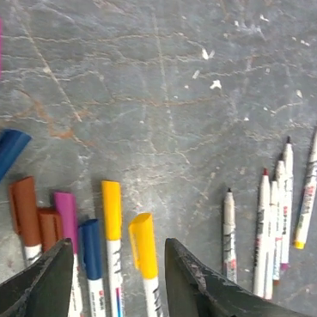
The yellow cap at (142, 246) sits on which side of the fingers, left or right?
Right
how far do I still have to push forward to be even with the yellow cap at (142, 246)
Around 2.6 cm
